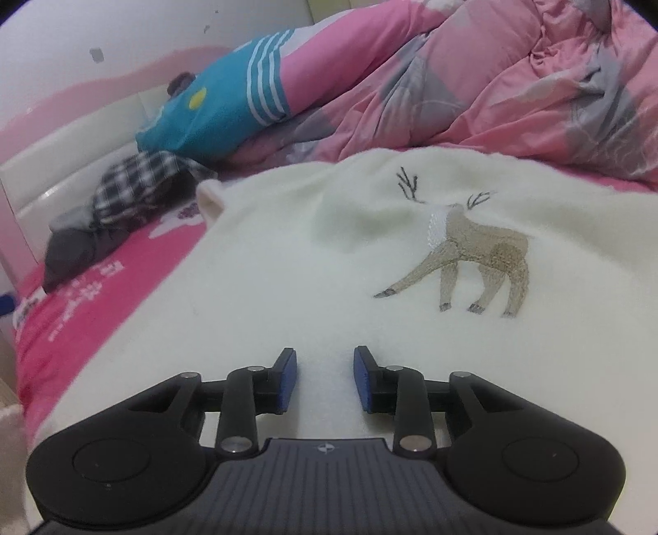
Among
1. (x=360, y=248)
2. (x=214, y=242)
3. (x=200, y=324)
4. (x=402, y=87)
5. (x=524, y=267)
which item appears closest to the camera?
(x=524, y=267)

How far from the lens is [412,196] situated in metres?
0.25

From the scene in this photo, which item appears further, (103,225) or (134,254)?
(103,225)

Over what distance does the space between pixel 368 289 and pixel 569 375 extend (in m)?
0.13

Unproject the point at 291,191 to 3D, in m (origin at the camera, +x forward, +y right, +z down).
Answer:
(0.316, -0.036, -0.095)

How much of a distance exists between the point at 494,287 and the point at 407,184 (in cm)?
12.8

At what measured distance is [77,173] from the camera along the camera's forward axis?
74.7cm

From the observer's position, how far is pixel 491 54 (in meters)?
0.34

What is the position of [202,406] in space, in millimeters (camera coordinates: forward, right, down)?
(80, -36, 36)

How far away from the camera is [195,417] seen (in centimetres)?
7.2

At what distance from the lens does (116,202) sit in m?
0.55

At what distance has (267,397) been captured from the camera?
3.56 inches

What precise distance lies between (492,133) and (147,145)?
752 millimetres

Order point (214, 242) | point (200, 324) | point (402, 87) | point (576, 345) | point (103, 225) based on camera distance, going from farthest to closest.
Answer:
point (103, 225), point (402, 87), point (214, 242), point (200, 324), point (576, 345)

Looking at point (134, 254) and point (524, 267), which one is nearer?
point (524, 267)

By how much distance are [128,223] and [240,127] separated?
32.2cm

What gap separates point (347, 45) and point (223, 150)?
351 millimetres

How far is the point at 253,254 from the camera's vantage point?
26.4cm

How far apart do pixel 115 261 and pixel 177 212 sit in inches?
7.18

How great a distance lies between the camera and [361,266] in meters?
0.22

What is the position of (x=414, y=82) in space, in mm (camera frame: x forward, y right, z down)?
(397, 139, -315)

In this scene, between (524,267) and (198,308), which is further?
(198,308)

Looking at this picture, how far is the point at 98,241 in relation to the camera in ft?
1.66
